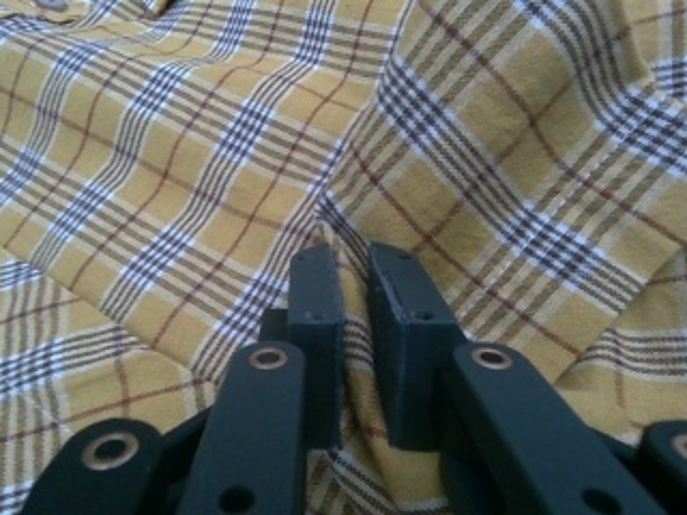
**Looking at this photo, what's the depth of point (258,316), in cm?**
Roughly 10.7 centimeters.

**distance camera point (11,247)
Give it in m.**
0.128 meters or so.

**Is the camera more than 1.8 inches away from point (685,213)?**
yes

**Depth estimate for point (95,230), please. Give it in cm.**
Close to 12.9 centimeters.

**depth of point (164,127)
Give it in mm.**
The camera is 135 millimeters from point (164,127).

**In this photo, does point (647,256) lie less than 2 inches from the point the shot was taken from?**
no

